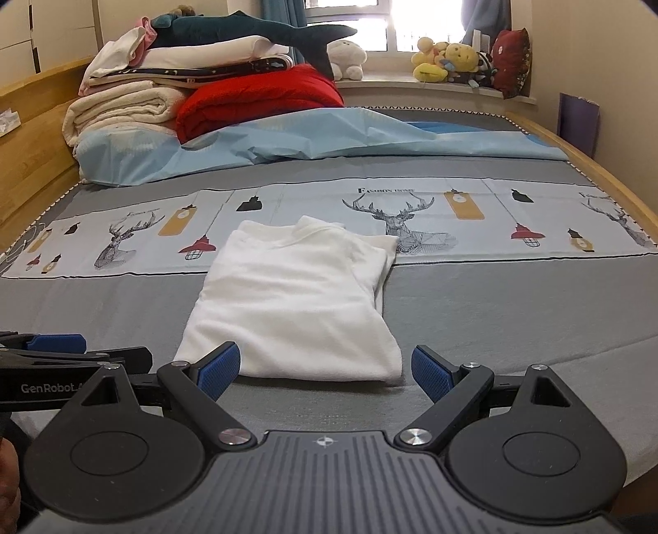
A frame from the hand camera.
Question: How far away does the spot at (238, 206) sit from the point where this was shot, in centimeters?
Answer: 65.1 cm

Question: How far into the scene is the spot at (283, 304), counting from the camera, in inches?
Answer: 13.7 in

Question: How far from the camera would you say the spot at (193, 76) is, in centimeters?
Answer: 84.0 cm

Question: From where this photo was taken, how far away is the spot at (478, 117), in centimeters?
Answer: 113.2 cm

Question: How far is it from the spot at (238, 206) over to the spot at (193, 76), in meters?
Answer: 0.643 m

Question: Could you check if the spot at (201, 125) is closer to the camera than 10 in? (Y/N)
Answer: N

